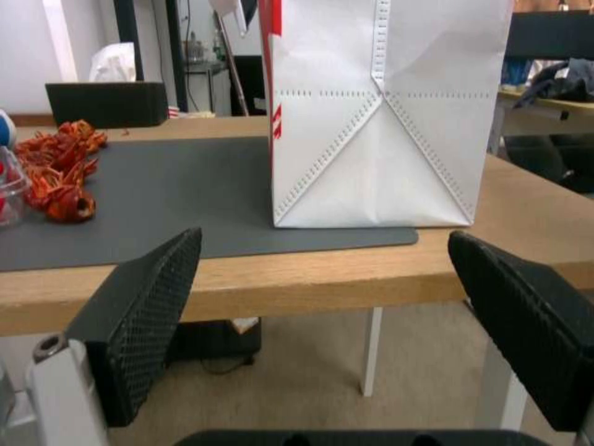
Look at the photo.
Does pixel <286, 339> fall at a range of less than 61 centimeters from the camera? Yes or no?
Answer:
no
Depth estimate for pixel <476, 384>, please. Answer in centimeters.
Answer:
Somewhere near 126.8 centimeters.
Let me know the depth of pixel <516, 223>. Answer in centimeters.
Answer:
About 31.7 centimeters.
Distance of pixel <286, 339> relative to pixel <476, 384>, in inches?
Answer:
Somewhere around 32.9 inches.
